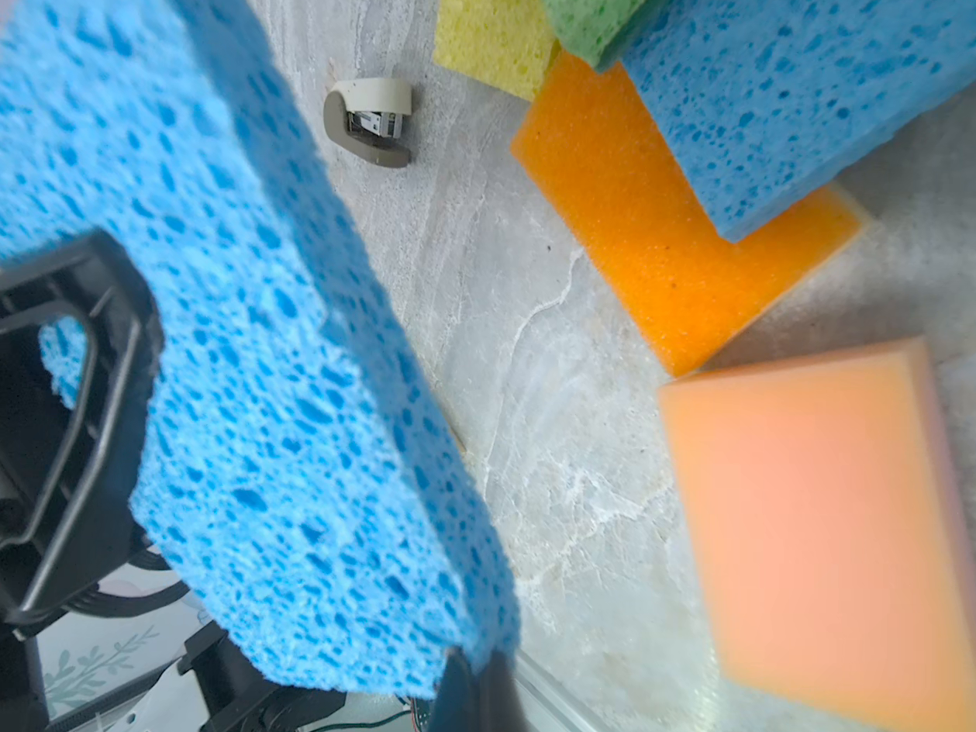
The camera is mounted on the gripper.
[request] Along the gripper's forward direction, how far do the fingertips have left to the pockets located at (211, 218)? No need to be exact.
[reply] Not visible
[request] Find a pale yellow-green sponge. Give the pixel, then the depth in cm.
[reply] (487, 5), 22 centimeters
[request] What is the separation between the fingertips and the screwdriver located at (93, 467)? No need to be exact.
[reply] Screwdriver not visible
